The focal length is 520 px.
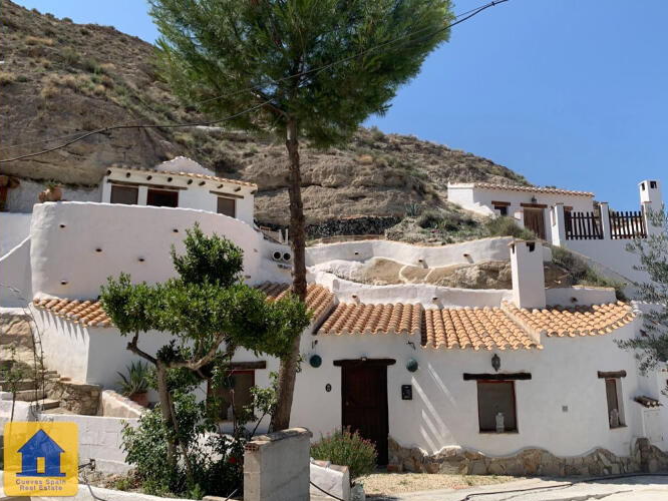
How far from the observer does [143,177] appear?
2149cm

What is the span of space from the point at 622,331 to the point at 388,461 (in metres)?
7.06

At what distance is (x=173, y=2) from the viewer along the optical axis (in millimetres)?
9763

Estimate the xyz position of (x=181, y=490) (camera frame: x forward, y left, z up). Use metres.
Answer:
(7.95, 2.34, -3.66)

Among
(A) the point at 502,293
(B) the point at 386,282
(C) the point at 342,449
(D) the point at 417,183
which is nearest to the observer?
(C) the point at 342,449

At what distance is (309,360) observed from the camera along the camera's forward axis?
46.2 ft

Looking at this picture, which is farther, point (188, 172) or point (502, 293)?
point (188, 172)

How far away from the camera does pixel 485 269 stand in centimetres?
1971

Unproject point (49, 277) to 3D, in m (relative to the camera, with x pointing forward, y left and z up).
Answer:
(14.97, 8.29, -0.77)

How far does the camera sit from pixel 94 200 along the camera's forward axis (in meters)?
23.1

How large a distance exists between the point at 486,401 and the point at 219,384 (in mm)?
8237

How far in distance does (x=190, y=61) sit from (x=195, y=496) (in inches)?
300

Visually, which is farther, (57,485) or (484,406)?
(484,406)

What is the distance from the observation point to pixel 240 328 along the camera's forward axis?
6936 millimetres

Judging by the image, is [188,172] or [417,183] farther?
[417,183]

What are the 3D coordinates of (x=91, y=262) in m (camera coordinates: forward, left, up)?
(15.41, 7.24, -0.34)

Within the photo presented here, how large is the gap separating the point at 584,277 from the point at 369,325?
36.3 feet

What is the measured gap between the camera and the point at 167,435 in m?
8.01

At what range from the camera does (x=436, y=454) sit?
43.5 feet

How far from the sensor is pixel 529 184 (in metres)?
49.1

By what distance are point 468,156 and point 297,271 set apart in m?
44.5

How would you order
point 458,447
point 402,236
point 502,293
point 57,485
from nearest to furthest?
point 57,485 → point 458,447 → point 502,293 → point 402,236

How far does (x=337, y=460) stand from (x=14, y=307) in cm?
1071
